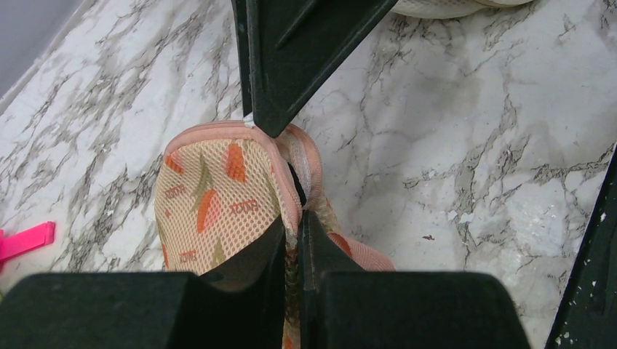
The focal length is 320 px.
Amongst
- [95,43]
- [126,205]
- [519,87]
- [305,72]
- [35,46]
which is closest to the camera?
[305,72]

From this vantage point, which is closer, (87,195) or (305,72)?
(305,72)

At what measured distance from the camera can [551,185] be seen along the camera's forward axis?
0.237m

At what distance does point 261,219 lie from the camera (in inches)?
6.28

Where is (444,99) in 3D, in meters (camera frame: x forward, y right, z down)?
(0.284, 0.121, -0.071)

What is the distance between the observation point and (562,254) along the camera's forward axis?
8.66 inches

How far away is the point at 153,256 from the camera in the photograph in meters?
0.310

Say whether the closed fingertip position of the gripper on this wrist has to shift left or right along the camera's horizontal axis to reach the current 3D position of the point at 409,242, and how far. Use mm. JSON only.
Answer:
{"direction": "right", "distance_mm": 85}

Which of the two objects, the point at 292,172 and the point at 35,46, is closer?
the point at 292,172

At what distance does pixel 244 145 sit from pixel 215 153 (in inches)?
0.86

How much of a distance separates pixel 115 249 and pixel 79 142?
0.554 ft

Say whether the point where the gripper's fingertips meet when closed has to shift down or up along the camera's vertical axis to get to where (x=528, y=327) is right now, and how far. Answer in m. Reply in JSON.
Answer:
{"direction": "down", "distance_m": 0.082}

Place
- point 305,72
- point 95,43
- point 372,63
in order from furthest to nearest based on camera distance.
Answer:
1. point 95,43
2. point 372,63
3. point 305,72

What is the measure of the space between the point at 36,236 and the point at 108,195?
9.5 cm

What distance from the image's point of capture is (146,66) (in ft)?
1.363

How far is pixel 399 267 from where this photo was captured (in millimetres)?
246

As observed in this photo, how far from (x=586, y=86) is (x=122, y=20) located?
0.576m

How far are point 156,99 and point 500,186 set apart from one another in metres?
0.384

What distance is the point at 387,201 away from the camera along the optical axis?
267 millimetres

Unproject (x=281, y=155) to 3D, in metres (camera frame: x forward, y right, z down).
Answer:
(0.150, -0.014, -0.011)

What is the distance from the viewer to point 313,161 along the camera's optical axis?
148 millimetres

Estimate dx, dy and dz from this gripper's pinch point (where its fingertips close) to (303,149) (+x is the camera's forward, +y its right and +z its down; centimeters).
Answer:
(0.1, 0.3, -3.2)

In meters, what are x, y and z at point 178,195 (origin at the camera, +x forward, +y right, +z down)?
(0.199, -0.084, 0.011)

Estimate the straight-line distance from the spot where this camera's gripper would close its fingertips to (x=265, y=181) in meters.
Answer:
0.023

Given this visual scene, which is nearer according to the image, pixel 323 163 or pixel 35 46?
pixel 323 163

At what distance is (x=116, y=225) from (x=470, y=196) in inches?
13.77

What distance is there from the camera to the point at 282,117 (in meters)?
0.135
